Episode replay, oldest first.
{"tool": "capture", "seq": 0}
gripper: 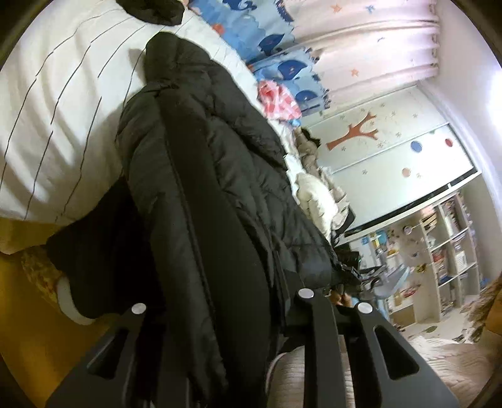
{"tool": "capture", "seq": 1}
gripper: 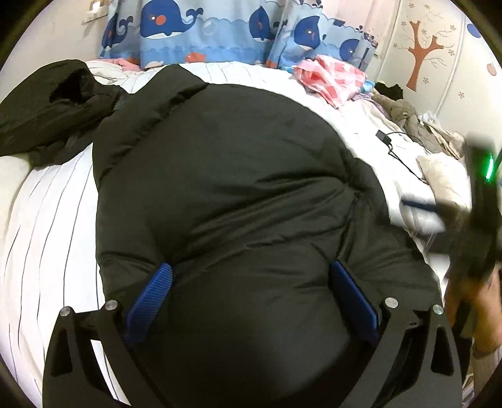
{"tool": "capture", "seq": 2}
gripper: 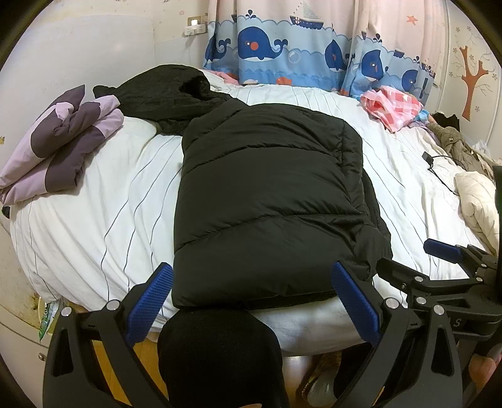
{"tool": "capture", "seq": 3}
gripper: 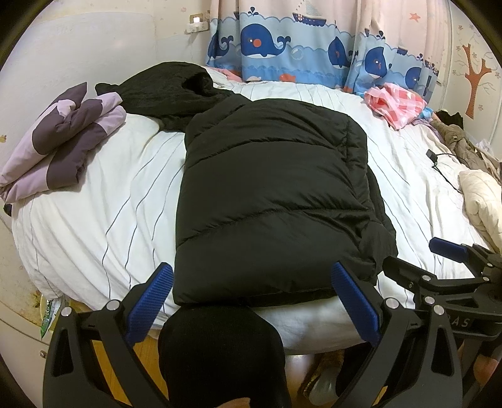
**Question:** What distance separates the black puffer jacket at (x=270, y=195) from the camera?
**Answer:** 17.5 cm

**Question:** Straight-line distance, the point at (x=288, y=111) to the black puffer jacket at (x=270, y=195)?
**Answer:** 15.6 cm

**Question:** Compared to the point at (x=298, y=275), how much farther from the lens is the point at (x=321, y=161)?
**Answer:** 5.5 cm

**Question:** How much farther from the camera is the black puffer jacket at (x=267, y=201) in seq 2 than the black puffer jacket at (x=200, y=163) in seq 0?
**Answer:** 6.6 cm

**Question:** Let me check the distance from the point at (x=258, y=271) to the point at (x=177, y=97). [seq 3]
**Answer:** 59.9 cm

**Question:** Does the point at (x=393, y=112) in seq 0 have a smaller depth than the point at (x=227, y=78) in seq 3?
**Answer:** No

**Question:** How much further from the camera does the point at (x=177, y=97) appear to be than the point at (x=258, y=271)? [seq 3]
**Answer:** 36.5 cm

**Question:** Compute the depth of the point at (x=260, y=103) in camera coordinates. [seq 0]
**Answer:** 98.1 cm

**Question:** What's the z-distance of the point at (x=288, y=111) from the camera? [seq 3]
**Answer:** 25.3 cm

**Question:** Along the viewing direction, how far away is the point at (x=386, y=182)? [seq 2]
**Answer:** 40.2 cm

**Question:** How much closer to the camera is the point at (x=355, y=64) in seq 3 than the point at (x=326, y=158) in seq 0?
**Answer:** 106.5 cm

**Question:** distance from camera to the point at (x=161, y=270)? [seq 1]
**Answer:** 9.5 cm

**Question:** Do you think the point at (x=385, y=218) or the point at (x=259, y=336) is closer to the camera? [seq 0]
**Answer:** The point at (x=259, y=336)

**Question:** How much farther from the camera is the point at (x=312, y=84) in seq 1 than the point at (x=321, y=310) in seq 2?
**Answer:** 41.9 cm

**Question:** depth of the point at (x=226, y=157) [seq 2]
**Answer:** 22.9 cm

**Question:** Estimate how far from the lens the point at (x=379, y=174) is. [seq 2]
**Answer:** 42.6 cm

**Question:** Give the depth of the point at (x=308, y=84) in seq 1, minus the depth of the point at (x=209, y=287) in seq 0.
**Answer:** 56.0 cm

